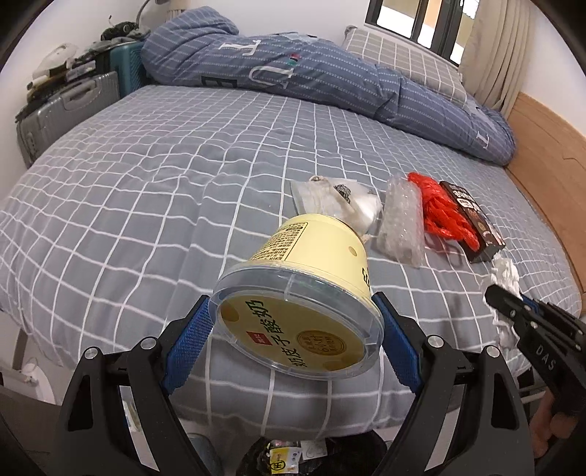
sensor-to-point <210, 382> distance	0.137 metres
depth at point <314, 333>	0.089 metres
viewer distance to point <216, 268>	0.190 metres
point <196, 93> vs point <449, 347> depth delta	0.560 metres
depth at point <136, 334>	0.142 metres
distance from point <196, 93> to point <449, 347>	0.886 metres
point <269, 372> z distance from camera	0.148 metres
